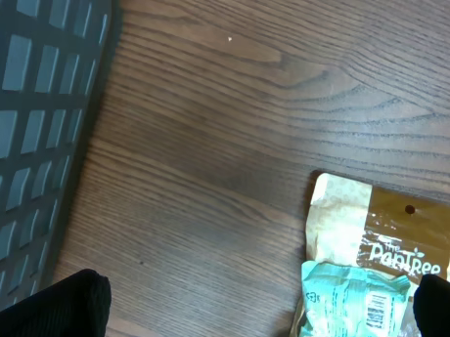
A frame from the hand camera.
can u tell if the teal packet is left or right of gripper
right
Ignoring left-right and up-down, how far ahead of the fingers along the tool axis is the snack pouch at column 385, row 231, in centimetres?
roughly 13.0 centimetres
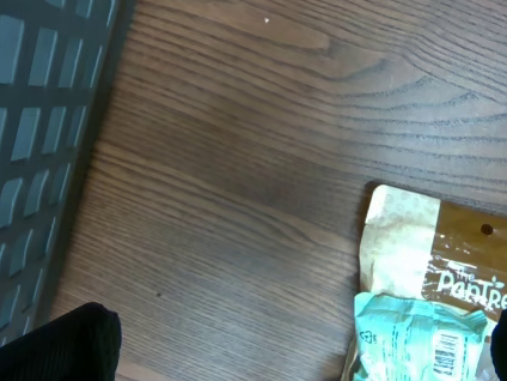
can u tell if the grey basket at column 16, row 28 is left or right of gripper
left
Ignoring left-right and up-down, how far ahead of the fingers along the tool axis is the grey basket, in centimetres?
roughly 8.9 centimetres
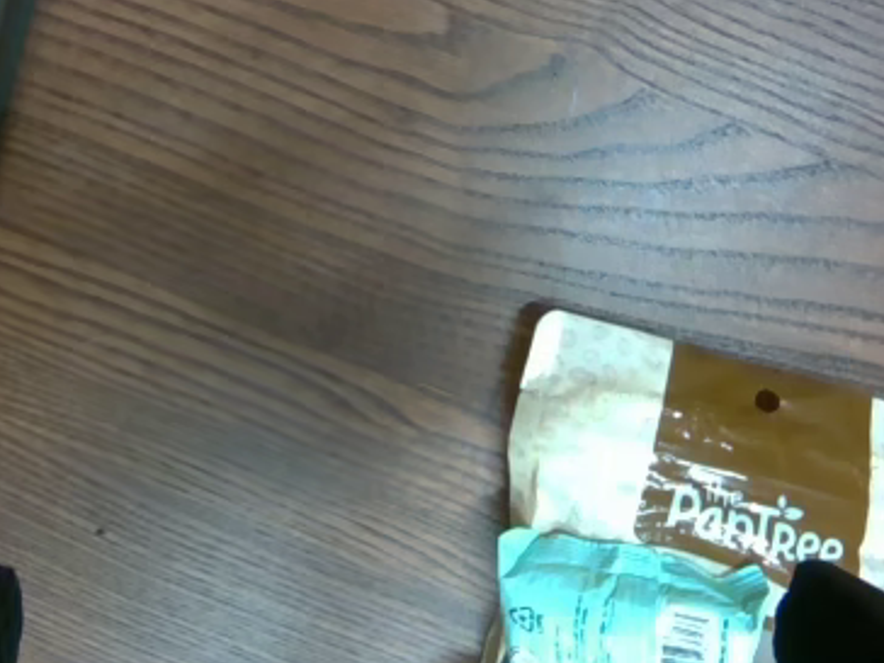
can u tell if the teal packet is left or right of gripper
right
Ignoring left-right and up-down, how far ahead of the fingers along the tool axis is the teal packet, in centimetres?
roughly 10.0 centimetres
